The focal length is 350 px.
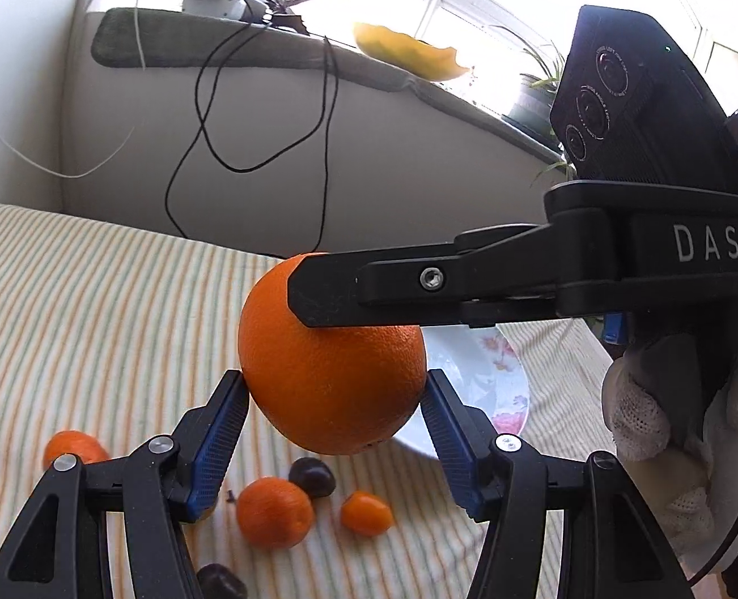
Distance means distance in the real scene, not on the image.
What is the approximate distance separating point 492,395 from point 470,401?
19 mm

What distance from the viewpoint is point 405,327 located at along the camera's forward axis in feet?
0.352

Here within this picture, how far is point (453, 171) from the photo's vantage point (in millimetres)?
503

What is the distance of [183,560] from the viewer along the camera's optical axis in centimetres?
4.2

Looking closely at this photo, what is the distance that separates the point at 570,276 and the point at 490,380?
250 mm

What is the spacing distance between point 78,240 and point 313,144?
318mm

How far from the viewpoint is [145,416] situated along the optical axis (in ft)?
0.520

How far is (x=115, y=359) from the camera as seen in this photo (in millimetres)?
172

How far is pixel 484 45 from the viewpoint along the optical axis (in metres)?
0.993

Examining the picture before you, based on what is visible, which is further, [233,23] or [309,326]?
[233,23]

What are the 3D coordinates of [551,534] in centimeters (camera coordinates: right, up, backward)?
(14.5, -18.1, -19.6)

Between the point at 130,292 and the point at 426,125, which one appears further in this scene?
the point at 426,125

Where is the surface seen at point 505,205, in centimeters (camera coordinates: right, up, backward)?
(24.5, 16.3, -56.7)

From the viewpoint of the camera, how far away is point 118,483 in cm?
5.8

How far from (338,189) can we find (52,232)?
0.379 m

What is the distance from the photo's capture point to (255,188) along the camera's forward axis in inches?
17.77

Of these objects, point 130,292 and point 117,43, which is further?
point 117,43

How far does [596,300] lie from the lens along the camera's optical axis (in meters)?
0.047

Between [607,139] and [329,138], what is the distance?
39.8 centimetres

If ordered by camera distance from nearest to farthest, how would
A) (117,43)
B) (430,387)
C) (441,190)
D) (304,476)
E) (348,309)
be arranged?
(348,309) → (430,387) → (304,476) → (117,43) → (441,190)

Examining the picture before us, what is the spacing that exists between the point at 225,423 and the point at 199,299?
172mm

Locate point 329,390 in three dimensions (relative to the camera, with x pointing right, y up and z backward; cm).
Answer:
(-1.1, -2.5, -9.4)

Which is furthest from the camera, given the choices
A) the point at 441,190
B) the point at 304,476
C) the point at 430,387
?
the point at 441,190
